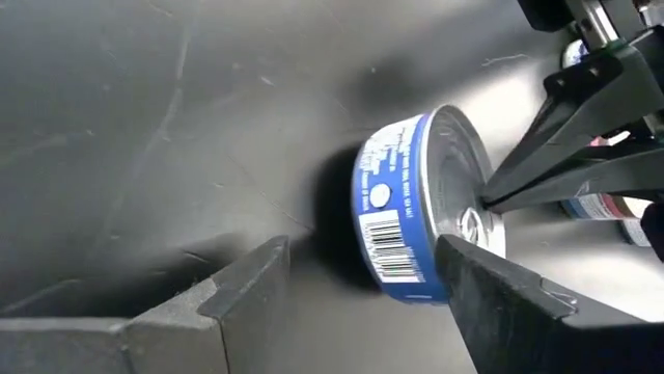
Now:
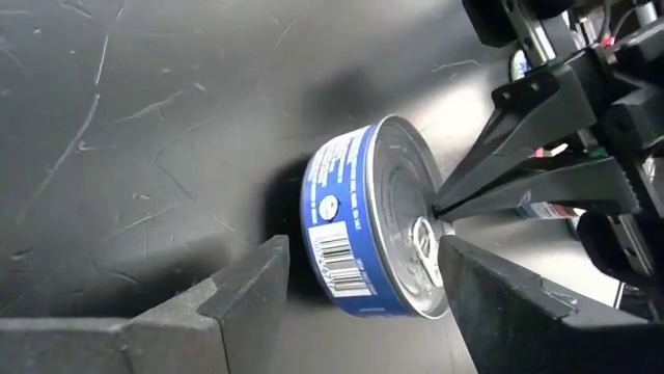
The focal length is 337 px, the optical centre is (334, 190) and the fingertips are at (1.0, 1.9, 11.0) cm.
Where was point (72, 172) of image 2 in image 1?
[156, 161]
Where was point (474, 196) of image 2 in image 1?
[526, 187]
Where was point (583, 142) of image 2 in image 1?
[650, 128]
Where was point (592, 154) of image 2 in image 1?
[660, 140]
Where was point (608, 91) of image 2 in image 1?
out of view
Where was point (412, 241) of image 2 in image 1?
[460, 231]
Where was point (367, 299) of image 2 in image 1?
[415, 286]
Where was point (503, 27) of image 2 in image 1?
[557, 9]
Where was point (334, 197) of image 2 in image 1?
[386, 185]
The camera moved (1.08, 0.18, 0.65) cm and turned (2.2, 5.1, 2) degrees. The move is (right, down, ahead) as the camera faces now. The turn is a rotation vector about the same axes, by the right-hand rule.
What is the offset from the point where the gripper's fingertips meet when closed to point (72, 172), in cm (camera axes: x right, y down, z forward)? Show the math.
Same point in image 1: (156, 161)
Lens distortion: small
With the camera's turn undone = (156, 161) rotated by (-2.2, -5.1, -2) degrees = (115, 180)
Disparity in x = 115 - 72 = 43 px
Pixels from centre = 115 - 334 = -219 px
Depth = (focal length * move right - pixels from centre * move ahead) / disparity = (337 * 1.08 - (-219) * 0.65) / 43 = (363.96 - (-142.35)) / 43 = 506.31 / 43 = 11.8 cm
Right of the camera = (x - centre x) * depth / focal length = (72 - 334) * 11.8 / 337 = -9.2 cm
Down from the camera = (y - centre y) * depth / focal length = (172 - 190) * 11.8 / 337 = -0.6 cm
Offset = (right, down, depth) - fingertips = (-9.2, -0.6, 11.8) - (1.0, 1.9, 11.0) = (-10.2, -2.5, 0.8) cm
Between the fingers? no
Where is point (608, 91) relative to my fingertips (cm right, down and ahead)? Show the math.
Same point in image 1: out of view, so can't triangulate
Depth by eye ≈ 15.4 cm
Right of the camera ≈ 12.7 cm
Down from the camera ≈ -4.5 cm
Offset = (right, down, depth) - fingertips = (12.7, -4.5, 15.4) - (1.0, 1.9, 11.0) = (11.7, -6.4, 4.4) cm
Between the fingers? no
